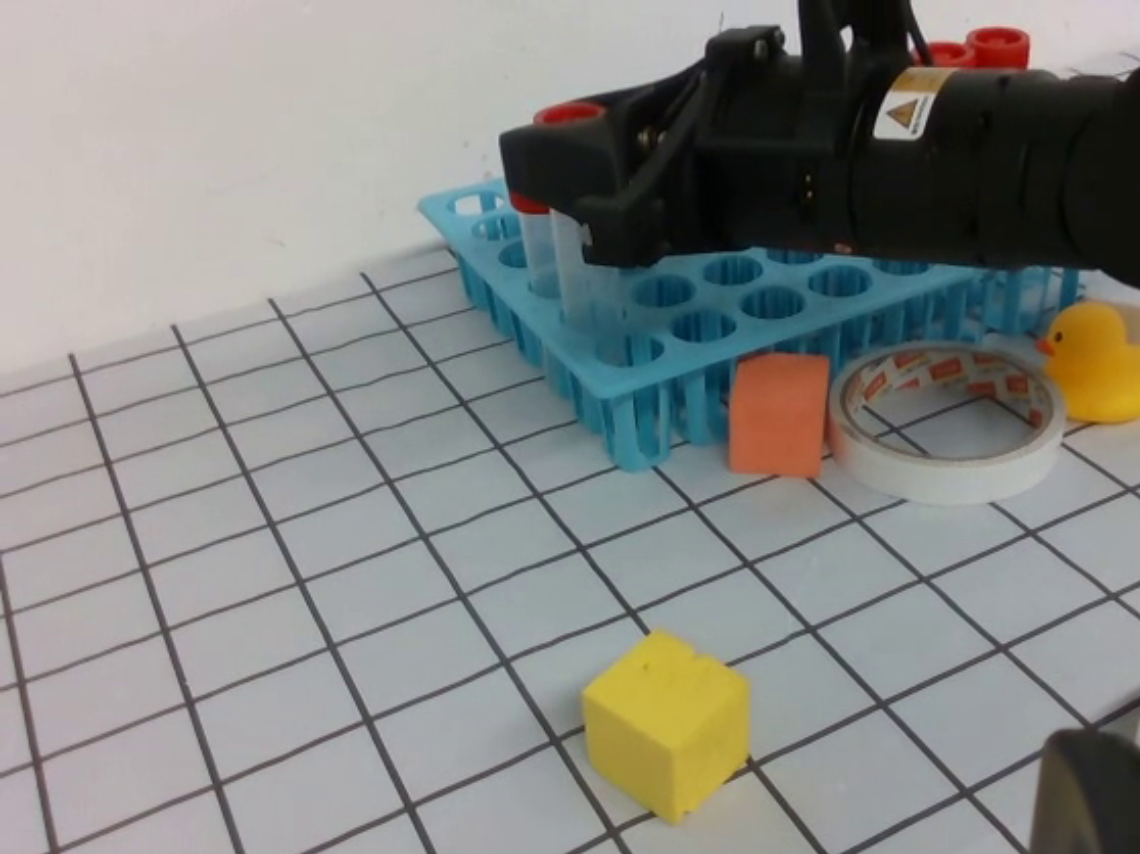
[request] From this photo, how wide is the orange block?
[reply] 3.7cm
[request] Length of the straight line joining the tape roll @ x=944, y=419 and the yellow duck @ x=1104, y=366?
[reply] 6.5cm
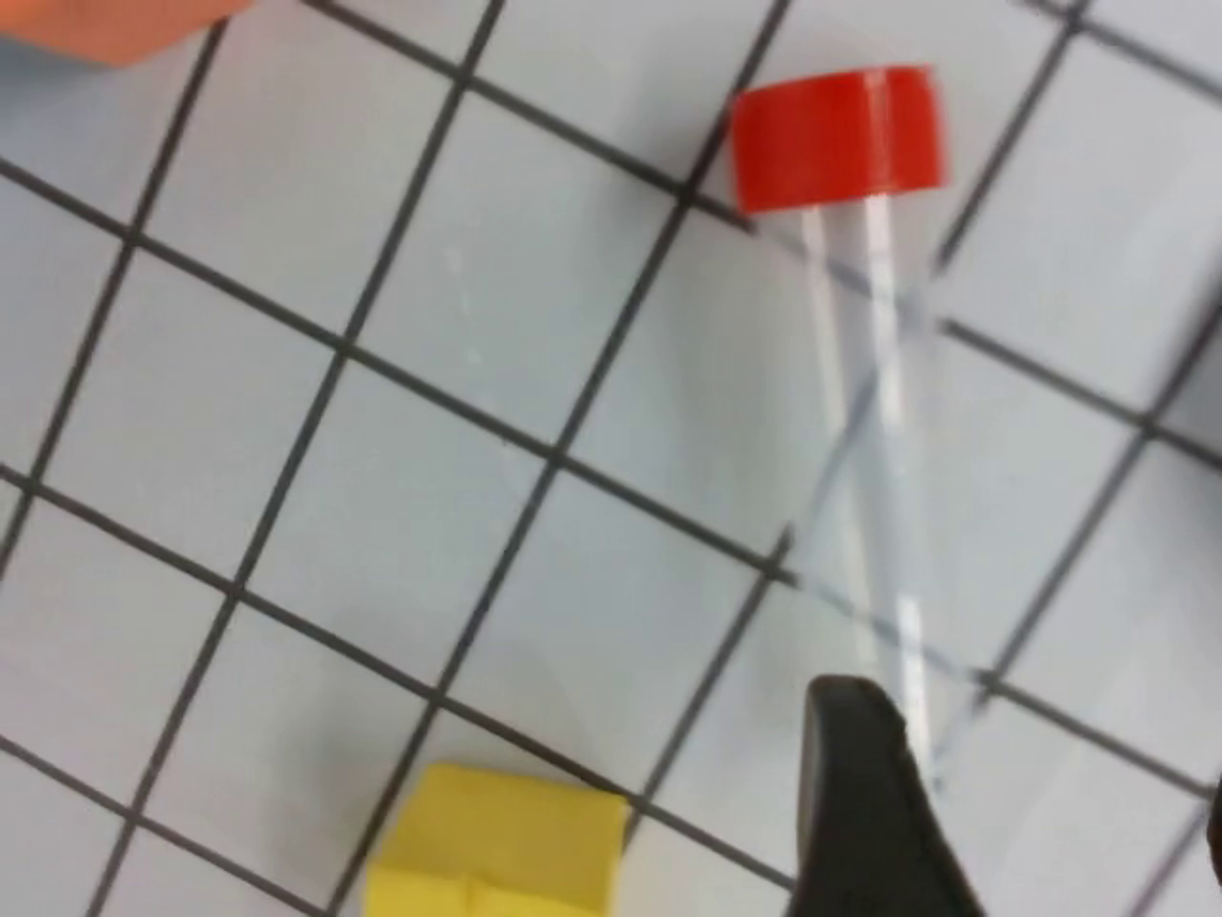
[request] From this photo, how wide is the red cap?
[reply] 1.8cm
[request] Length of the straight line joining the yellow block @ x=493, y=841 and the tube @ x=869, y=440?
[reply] 8.8cm
